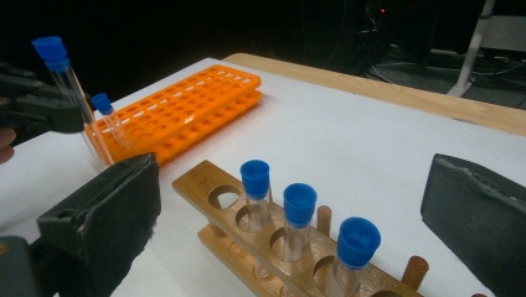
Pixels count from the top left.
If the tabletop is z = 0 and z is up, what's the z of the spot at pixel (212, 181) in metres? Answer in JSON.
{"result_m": 0.09}
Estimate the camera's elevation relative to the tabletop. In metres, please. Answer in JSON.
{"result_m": 0.23}
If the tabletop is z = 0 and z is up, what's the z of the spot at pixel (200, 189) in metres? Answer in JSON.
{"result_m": 0.09}
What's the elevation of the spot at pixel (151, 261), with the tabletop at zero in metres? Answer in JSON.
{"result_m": 0.00}
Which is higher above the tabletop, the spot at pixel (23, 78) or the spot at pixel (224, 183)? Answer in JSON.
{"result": "spot at pixel (23, 78)"}
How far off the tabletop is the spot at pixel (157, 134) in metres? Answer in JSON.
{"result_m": 0.05}
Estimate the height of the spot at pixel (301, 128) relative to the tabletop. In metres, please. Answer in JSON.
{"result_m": 0.00}
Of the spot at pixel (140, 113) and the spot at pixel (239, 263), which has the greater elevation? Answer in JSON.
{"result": "spot at pixel (140, 113)"}
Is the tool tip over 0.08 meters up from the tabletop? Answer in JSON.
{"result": true}
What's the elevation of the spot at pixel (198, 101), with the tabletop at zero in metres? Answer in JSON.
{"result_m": 0.05}
